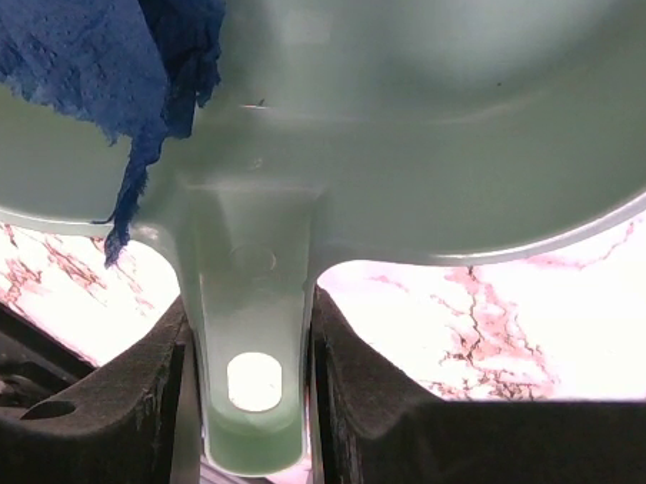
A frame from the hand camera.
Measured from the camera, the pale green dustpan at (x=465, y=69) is 11.0 cm away.
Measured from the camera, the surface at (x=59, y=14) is 7.5 cm away.
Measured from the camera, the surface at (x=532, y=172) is 10.4 cm away.
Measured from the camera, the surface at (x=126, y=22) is 7.6 cm away.
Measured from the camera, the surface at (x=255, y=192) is 10.3 cm away.
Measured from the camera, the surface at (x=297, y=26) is 10.7 cm away.
